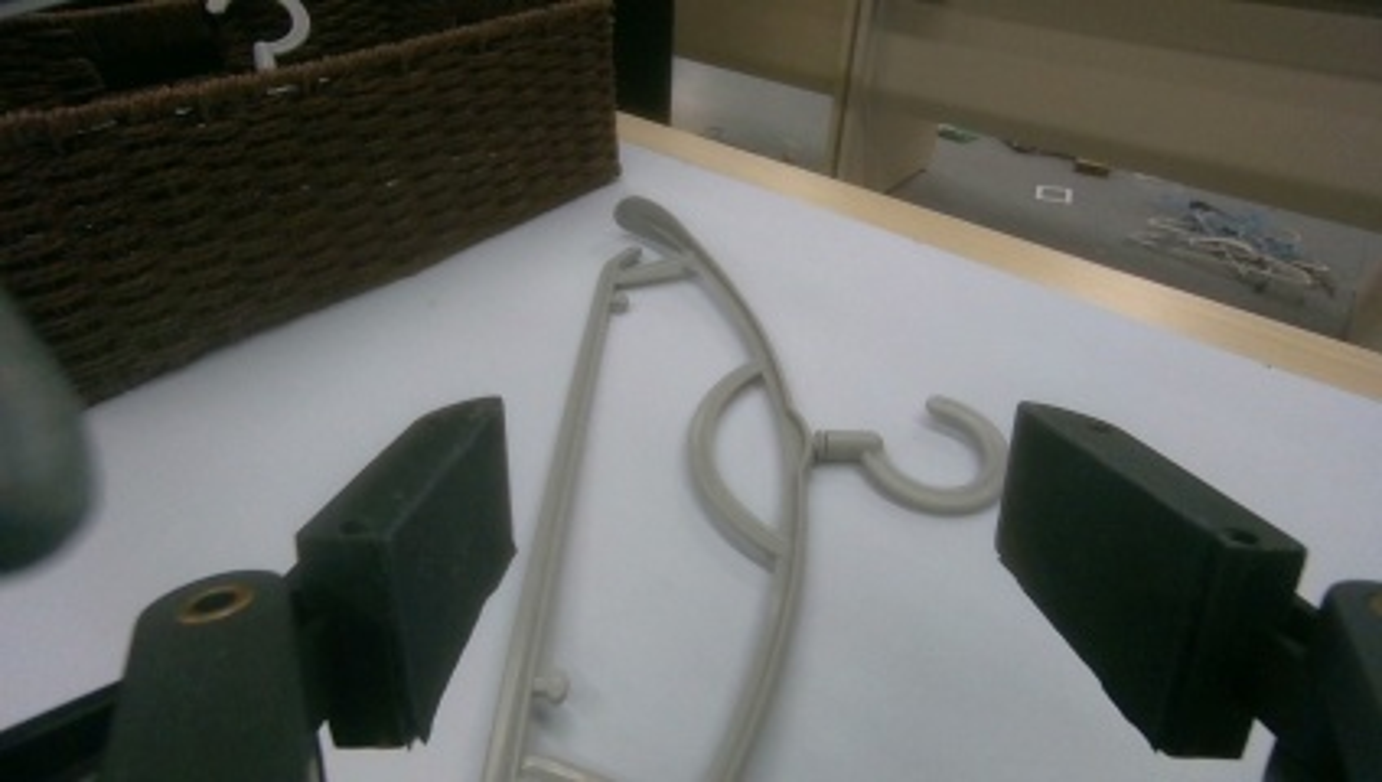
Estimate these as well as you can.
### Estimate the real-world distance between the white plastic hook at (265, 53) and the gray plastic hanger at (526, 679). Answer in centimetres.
approximately 48.9 cm

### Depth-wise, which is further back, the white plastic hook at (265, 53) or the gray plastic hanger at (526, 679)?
the white plastic hook

